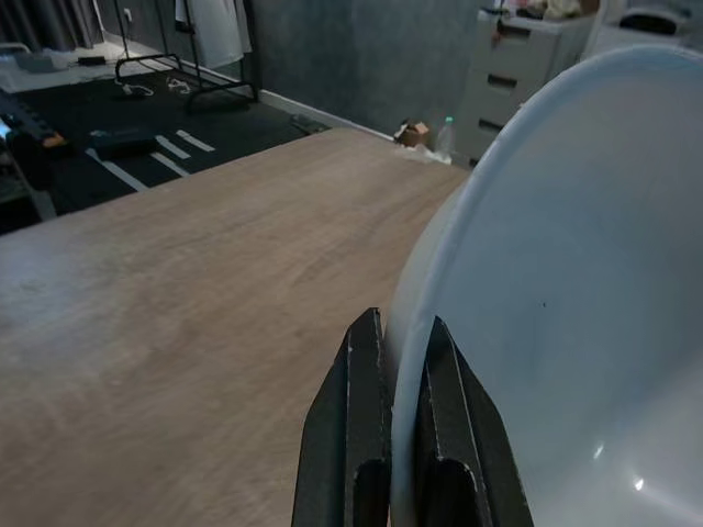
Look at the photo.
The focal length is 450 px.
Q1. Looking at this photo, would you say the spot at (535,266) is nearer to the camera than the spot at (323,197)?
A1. Yes.

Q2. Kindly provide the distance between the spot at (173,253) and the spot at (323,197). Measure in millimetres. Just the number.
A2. 166

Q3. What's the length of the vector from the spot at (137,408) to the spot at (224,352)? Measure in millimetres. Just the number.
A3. 59

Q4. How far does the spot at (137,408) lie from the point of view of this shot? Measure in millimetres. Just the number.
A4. 253

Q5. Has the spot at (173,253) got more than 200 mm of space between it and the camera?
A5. Yes.

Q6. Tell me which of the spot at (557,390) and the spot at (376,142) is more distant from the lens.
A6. spot at (376,142)

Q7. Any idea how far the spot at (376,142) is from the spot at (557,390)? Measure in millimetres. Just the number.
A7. 528

